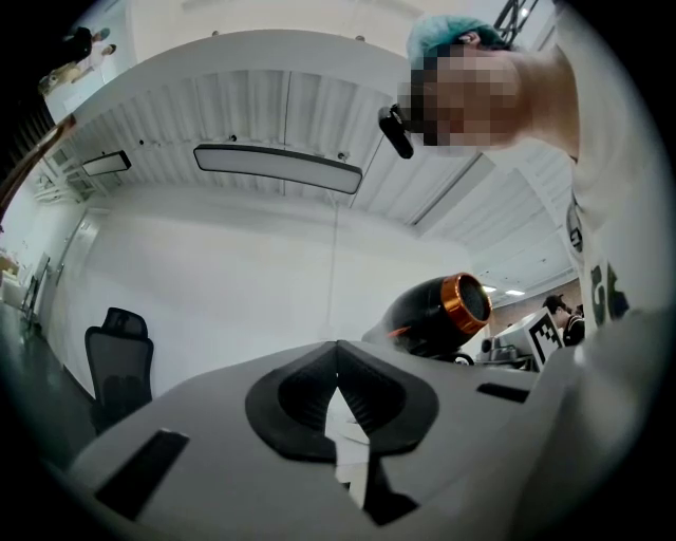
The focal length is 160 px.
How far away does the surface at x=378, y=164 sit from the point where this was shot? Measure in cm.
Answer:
~116.3 cm
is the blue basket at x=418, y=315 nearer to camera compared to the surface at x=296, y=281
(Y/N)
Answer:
Not in frame
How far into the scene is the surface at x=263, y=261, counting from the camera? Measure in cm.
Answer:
~119.3 cm
